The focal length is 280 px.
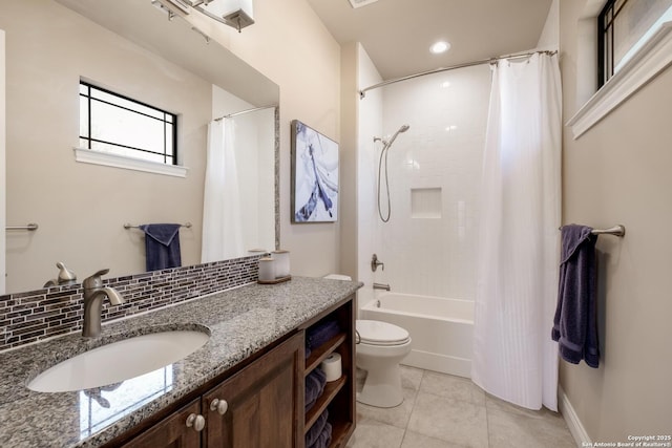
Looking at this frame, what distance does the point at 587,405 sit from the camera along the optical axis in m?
1.47

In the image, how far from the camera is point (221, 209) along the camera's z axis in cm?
136

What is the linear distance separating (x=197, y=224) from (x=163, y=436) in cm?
84

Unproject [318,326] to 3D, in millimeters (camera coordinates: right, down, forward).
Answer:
(-85, 503, 1390)

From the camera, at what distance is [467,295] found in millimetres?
2795

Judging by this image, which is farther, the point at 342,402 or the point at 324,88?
the point at 324,88

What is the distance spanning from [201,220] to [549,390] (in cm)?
231

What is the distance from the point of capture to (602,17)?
1482 millimetres

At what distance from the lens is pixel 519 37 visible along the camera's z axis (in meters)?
2.39

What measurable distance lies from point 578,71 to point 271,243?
1977mm

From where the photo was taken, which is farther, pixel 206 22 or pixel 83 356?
pixel 206 22

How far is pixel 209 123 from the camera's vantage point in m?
1.30

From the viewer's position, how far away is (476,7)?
2.06m

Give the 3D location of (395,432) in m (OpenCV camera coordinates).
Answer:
(0.34, 1.21, 1.65)

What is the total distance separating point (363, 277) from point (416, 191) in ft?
3.74

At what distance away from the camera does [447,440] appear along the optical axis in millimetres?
1581

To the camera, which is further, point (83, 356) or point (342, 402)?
point (342, 402)

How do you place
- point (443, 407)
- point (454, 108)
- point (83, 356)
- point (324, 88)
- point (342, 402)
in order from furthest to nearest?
point (454, 108)
point (324, 88)
point (443, 407)
point (342, 402)
point (83, 356)

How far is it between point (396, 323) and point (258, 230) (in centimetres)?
150

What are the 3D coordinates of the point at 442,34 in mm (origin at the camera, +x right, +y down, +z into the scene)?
(881, -1570, 2348)

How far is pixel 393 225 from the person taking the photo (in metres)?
3.14

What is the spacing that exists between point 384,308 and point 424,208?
3.70ft

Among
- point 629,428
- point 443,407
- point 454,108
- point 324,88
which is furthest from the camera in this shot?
point 454,108
